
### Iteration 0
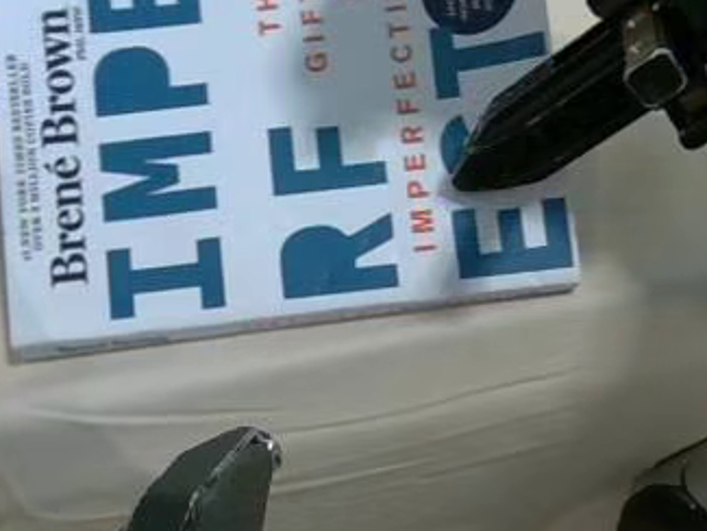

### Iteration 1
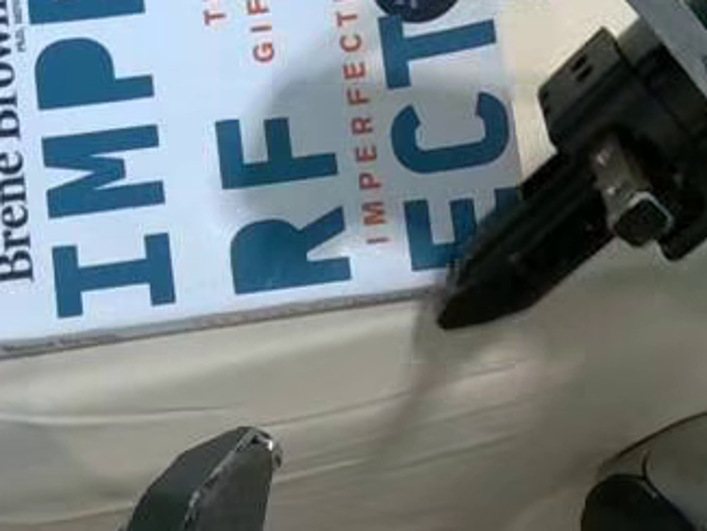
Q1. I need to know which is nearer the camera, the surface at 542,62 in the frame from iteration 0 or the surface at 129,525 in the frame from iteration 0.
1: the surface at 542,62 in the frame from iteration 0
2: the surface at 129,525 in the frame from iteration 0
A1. 2

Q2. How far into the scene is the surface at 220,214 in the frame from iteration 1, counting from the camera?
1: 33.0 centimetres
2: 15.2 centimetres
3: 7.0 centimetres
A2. 1

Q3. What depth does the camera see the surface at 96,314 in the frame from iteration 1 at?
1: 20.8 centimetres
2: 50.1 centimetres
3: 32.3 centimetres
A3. 3

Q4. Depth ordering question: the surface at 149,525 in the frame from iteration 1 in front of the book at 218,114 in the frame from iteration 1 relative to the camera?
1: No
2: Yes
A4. 2

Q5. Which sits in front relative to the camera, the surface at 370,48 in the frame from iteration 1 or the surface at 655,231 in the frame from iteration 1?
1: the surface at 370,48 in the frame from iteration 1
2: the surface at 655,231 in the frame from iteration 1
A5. 2

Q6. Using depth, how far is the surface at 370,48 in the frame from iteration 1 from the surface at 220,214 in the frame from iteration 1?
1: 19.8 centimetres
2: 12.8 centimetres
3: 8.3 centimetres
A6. 3

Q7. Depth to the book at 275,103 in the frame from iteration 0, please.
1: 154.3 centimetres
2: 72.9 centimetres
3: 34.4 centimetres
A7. 3

